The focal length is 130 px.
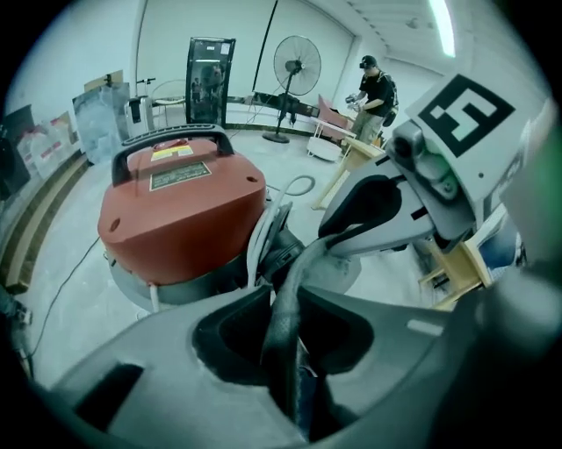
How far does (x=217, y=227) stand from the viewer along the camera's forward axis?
0.325 ft

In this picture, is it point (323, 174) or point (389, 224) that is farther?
point (323, 174)

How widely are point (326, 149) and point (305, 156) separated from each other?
0.278 metres

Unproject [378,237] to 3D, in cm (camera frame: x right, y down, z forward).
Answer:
(8.0, 1.4, 9.5)

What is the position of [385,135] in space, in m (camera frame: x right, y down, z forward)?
(2.521, -2.052, 2.349)

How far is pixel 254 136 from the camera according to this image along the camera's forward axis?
1.724 m

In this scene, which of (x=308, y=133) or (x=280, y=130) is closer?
(x=280, y=130)

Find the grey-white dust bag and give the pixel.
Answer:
(346,272)

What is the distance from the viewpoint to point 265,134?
180.2cm

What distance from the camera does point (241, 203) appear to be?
10.9cm

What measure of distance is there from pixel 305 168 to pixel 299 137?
4.873ft

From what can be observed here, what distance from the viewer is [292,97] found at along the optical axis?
1.790 metres

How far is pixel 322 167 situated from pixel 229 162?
4.882 ft

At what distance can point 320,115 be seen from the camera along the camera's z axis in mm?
2040

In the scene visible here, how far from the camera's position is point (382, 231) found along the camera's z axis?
0.093 meters

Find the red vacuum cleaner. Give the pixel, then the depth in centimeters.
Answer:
[180,210], 8.3 centimeters

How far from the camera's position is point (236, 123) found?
69.96 inches

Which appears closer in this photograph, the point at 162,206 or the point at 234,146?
the point at 162,206

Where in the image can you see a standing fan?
(296, 66)

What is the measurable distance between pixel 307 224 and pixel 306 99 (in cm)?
281.8

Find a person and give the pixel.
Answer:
(373, 87)
